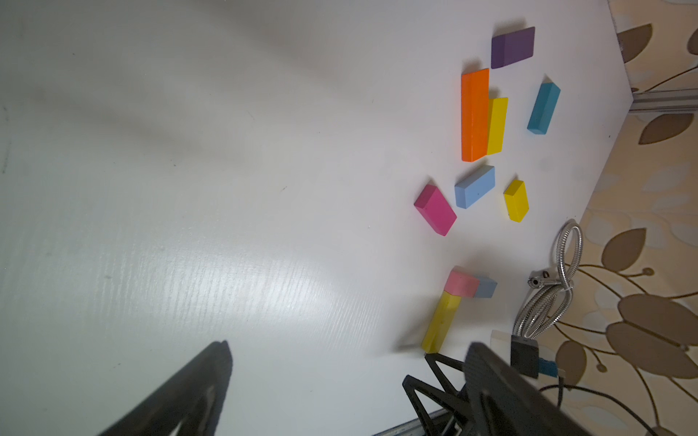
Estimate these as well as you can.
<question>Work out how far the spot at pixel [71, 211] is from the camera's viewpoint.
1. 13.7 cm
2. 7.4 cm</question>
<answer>1</answer>
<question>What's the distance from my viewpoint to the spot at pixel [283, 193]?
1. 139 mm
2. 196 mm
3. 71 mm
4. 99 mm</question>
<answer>2</answer>
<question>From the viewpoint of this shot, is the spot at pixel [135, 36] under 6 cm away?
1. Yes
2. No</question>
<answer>2</answer>
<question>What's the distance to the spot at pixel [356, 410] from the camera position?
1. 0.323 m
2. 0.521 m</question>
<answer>1</answer>
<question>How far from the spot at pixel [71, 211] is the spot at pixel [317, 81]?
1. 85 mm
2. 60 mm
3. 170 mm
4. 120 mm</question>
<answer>3</answer>
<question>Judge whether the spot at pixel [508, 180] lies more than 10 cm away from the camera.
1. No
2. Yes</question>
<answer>2</answer>
